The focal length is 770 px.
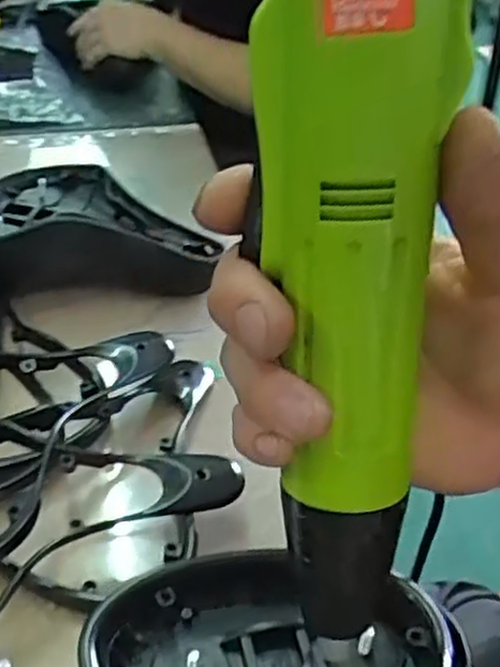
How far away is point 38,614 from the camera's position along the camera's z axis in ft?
1.433

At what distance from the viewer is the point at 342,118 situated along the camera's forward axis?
206mm

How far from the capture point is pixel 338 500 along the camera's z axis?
22.8 centimetres

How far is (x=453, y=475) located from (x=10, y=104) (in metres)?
0.905

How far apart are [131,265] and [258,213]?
0.490 m

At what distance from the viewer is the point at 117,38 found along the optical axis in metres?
1.139

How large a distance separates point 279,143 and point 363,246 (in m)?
0.036

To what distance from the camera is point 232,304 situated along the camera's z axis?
0.212m

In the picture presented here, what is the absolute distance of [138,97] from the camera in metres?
1.105

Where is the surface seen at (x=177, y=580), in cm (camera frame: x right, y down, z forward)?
(-3.7, 12.7, 38.1)

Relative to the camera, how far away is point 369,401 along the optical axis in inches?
8.82

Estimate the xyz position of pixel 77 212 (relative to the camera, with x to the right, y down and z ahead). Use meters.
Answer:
(-0.163, -0.112, 0.722)

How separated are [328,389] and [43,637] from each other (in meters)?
0.303

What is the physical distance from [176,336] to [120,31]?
653 millimetres

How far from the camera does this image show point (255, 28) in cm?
20.6

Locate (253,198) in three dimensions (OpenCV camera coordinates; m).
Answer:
(0.000, -0.037, 0.223)

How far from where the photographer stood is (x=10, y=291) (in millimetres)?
701

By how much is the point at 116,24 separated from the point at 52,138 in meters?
0.214
